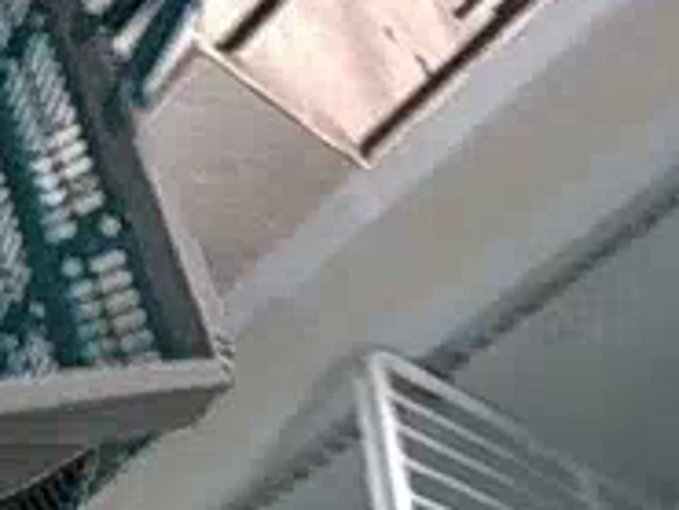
Prompt: What's the depth of the surface at column 350, row 45 in this frame, in cm?
Response: 158.0

Prompt: Now determine: the surface at column 467, row 225 or the surface at column 144, row 486, which is farther from the camera?
Response: surface at column 144, row 486

Prompt: Give me the direct distance from the surface at column 467, row 225 to the surface at column 449, row 137. Use cm.
Response: 4.3

